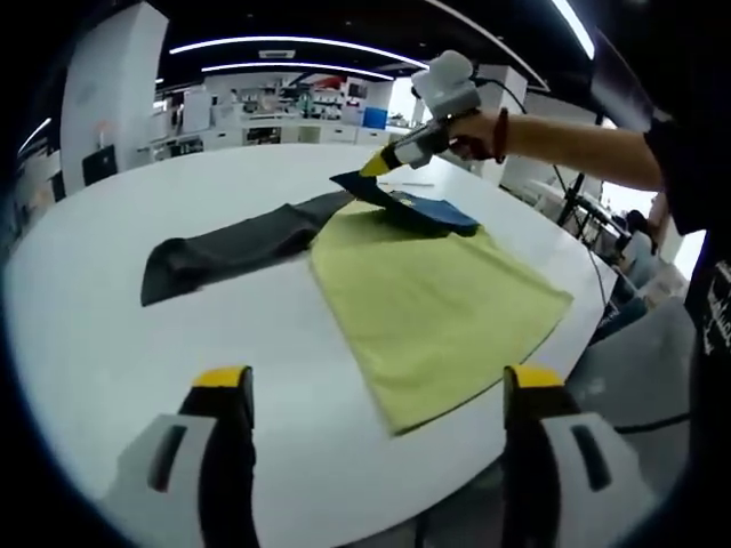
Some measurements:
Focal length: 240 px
Distance of the dark garment at column 246, row 246 from camera < 0.2 m? Return a boolean. -> false
How far is the dark garment at column 246, row 246 to the yellow-green template at column 434, row 303 in meters? -> 0.25
depth of the surface at column 537, row 381
I need it in meters. -> 0.08
In this picture, how far from the camera is the yellow-green template at column 434, row 303 in meters? -> 0.27
distance from the surface at column 262, row 174 to the surface at column 504, row 327 in meters? -> 0.63
What's the camera's distance to the surface at column 376, row 296 in meters? -> 0.26
How far into the scene is the surface at column 302, row 421, counting from the camera in meters? -> 0.14
